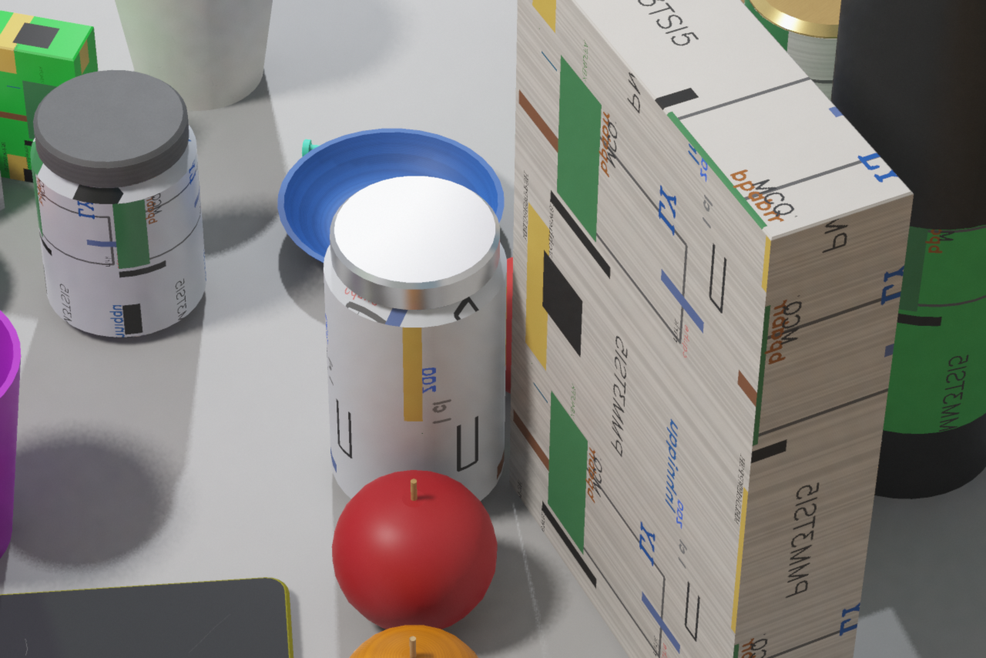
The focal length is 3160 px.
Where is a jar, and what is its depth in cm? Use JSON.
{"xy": [118, 203], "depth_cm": 137.5}
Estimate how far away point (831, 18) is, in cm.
143.6
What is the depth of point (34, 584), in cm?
132.7
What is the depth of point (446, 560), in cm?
126.9
